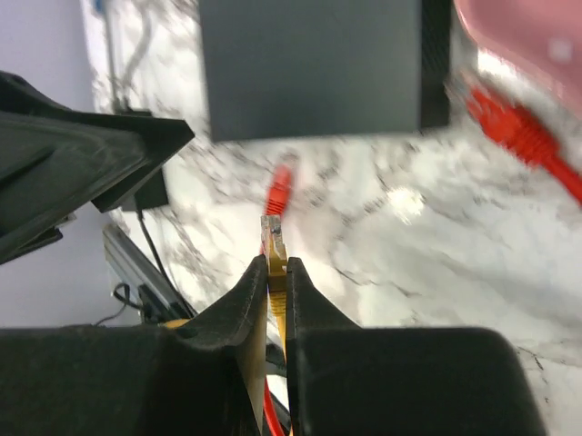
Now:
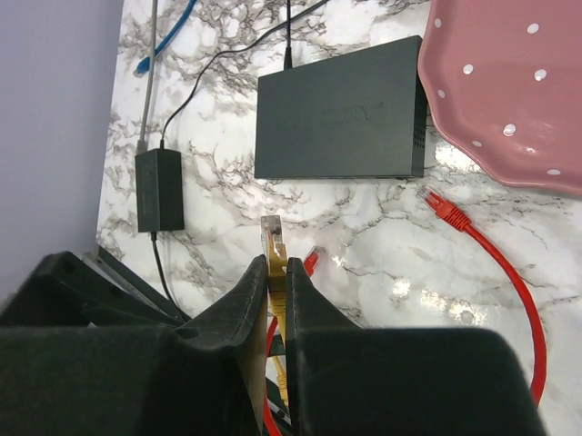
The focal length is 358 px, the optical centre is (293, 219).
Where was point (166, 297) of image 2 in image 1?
[166, 280]
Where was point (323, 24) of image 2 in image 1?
out of view
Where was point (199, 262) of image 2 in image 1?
[188, 244]
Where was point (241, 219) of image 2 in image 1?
[217, 194]
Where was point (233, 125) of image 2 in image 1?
[191, 68]
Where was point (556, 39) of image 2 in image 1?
out of view
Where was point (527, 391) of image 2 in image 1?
on the gripper
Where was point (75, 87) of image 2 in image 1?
[43, 42]
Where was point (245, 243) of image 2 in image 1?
[224, 226]
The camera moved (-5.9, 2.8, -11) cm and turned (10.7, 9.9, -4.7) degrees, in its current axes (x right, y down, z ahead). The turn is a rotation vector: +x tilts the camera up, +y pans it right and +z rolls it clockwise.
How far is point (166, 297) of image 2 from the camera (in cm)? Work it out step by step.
Same point in image 1: (166, 280)
Lens distortion: small
Corrected for the turn = (166, 280) rotated by (-10.7, -9.9, 4.7) degrees = (74, 345)
Disparity in x = 74 − 166 = -92 px
Pixels from centre = 74 − 293 = -219 px
Depth = (focal length × move right − pixels from centre × move ahead) / disparity = (358 × (-5.9) − (-219) × (-11)) / (-92) = (-2112.2 − 2409) / (-92) = -4521.2 / (-92) = 49.1 cm
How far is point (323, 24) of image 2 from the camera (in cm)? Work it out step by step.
Same point in image 1: out of view, so can't triangulate
Depth by eye ≈ 32.8 cm
